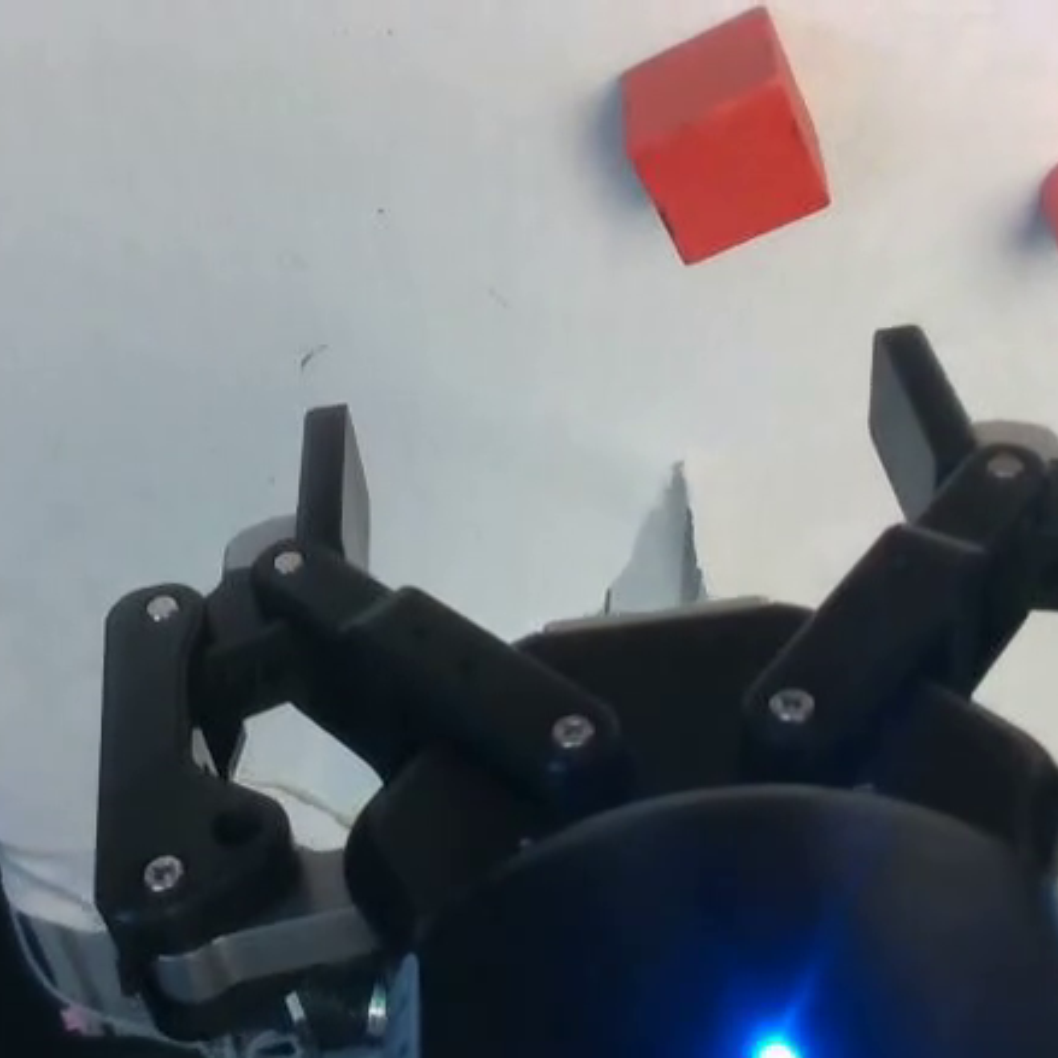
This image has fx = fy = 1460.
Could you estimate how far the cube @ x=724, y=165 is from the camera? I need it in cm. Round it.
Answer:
Approximately 45 cm.
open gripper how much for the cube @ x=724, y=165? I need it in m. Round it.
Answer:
I'd put it at 0.05 m.
